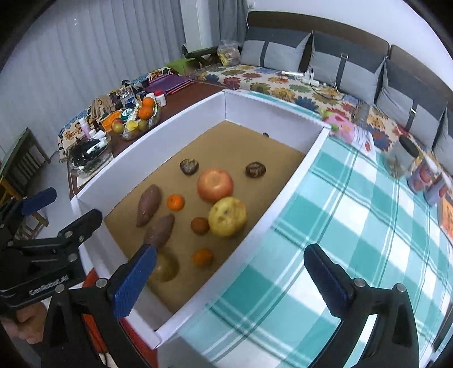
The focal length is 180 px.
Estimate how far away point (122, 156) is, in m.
0.303
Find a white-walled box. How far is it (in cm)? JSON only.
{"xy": [175, 133], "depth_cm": 39.0}
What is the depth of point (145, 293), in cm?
21.6
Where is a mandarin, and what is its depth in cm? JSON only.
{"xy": [175, 201], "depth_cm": 31.7}
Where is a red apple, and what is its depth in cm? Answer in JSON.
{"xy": [215, 185], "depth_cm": 30.0}
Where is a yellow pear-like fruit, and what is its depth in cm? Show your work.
Pixel: (226, 217)
Edge pixels: (223, 197), (231, 236)
Span in the image = √((231 - 223)² + (236 - 197)²) = 40 px
Actual span ≈ 6.3 cm
Distance = focal length · actual span / span in the image = 180 · 6.3 / 40 = 28.4 cm
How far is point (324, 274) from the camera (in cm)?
7.9
